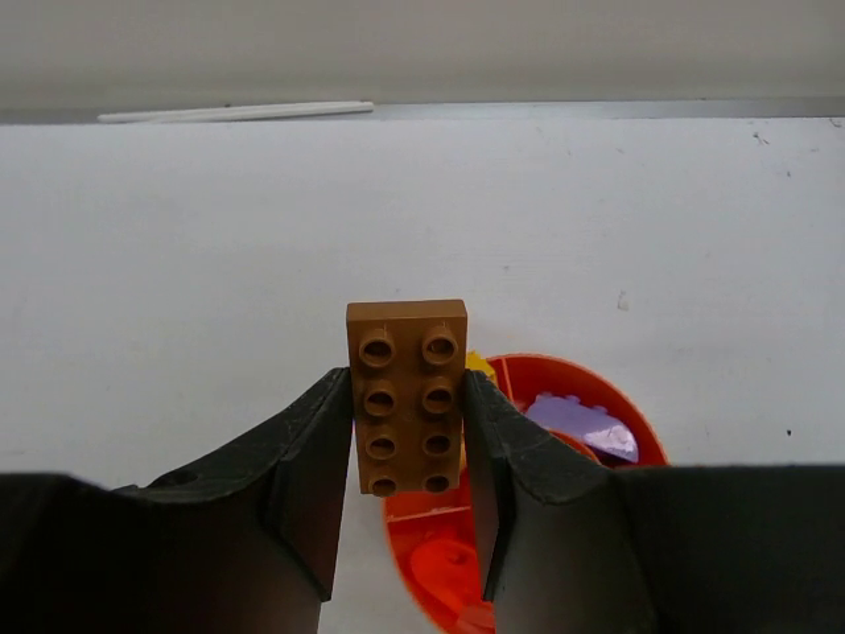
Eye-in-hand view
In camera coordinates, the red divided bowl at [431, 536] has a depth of 27 centimeters.
